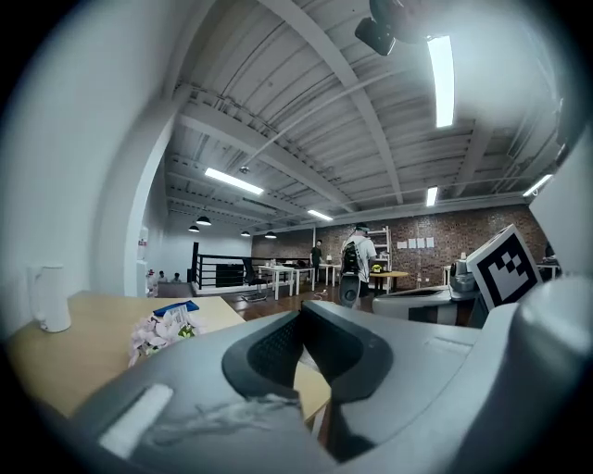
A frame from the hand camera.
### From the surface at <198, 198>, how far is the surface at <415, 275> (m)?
approximately 7.42 m

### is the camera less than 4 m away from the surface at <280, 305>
yes

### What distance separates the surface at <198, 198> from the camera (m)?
approximately 4.18 m

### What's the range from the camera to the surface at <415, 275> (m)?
approximately 3.35 m

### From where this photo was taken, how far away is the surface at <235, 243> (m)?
approximately 5.32 m

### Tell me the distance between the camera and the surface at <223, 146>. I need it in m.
approximately 2.17 m

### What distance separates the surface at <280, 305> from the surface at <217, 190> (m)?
approximately 3.30 m

